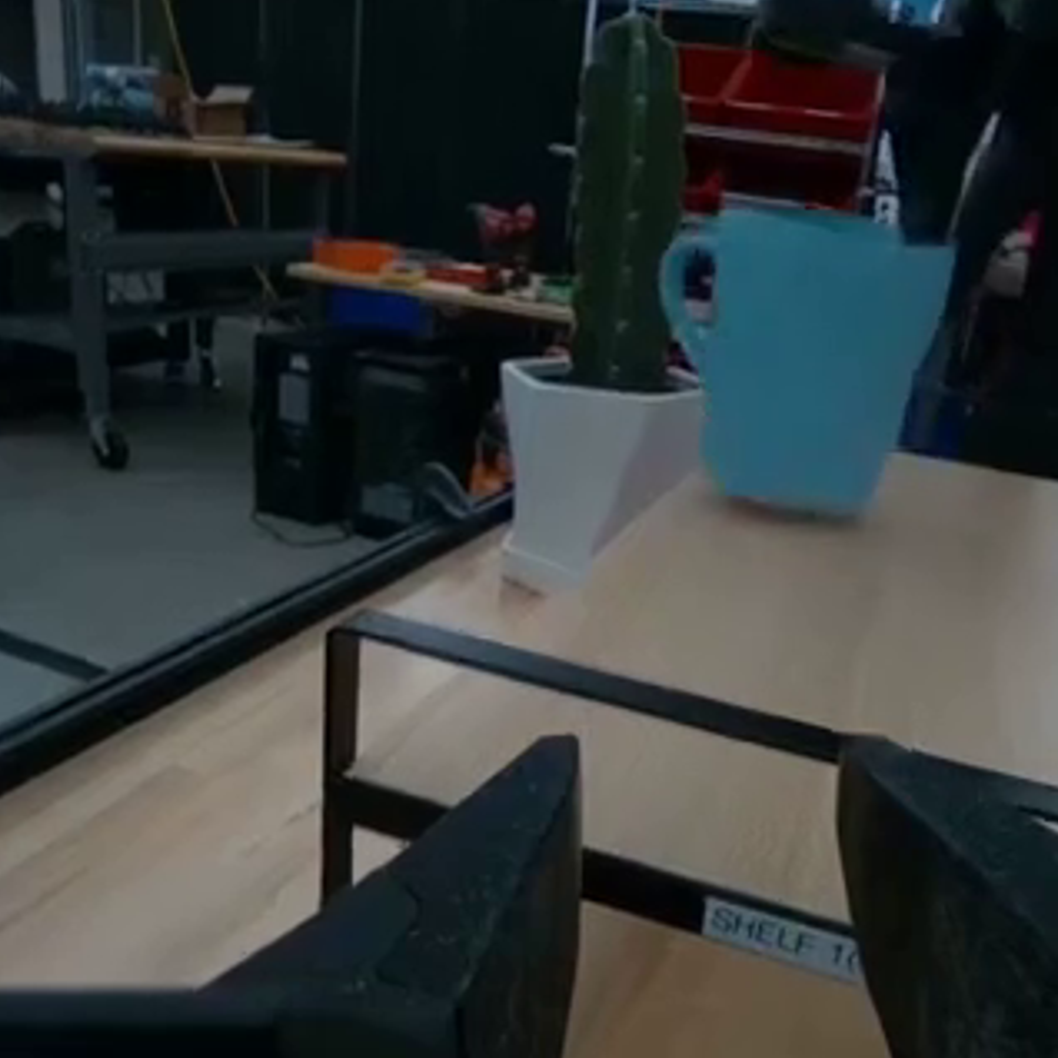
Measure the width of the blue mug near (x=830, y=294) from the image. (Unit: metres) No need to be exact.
0.09 m.

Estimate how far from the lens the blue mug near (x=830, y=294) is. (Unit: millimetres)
384 mm.

